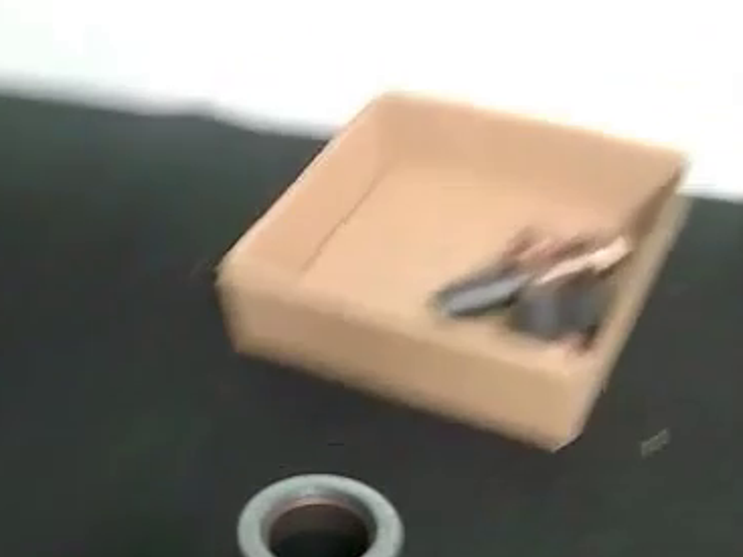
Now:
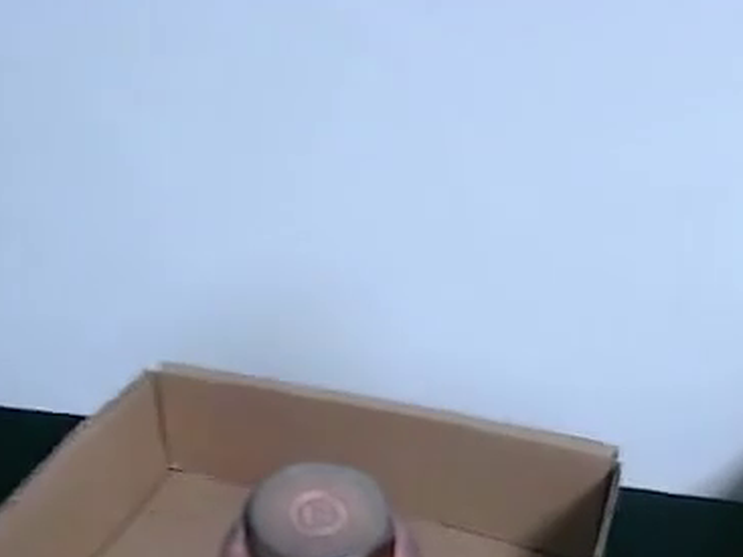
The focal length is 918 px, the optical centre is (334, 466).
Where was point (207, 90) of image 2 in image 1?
out of view
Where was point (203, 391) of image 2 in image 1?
[413, 115]
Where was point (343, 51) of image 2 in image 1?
out of view
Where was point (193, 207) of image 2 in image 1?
out of view
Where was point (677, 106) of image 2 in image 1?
out of view
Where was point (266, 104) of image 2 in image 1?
out of view
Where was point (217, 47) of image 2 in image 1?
out of view
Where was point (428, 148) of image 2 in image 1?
out of view
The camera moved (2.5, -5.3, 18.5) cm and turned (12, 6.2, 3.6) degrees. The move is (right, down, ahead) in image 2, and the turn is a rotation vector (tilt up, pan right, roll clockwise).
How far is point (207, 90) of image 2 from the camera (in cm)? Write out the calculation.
Match in image 1: out of view, so can't triangulate
Depth by eye ~ 28.2 cm
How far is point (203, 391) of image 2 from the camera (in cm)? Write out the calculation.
Match in image 1: (413, 115)
Lens distortion: small
With the camera's turn undone = (413, 115) rotated by (-12, -6.2, -3.6) degrees = (297, 321)
Parallax in x = 297 - 203 = 94 px
Pixels from centre = 297 - 334 = -37 px
Depth = (focal length * move right - pixels from centre * move ahead) / parallax = (918 * 2.5 - (-37) * 18.5) / 94 = (2295 - (-684.5)) / 94 = 2979.5 / 94 = 31.7 cm
